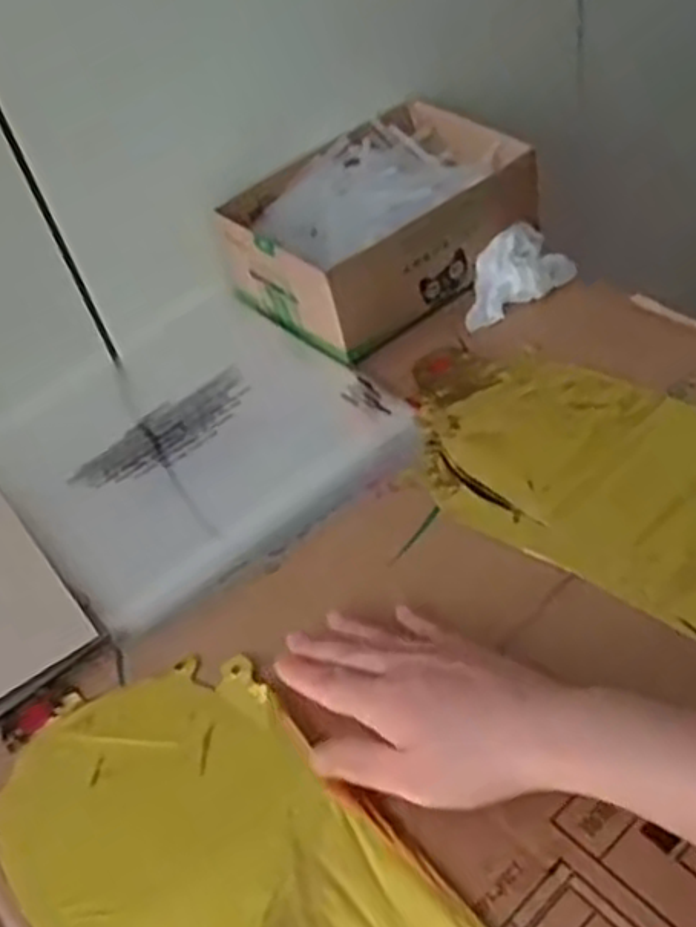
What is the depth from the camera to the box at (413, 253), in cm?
67.0
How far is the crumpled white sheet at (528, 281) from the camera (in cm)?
65.2
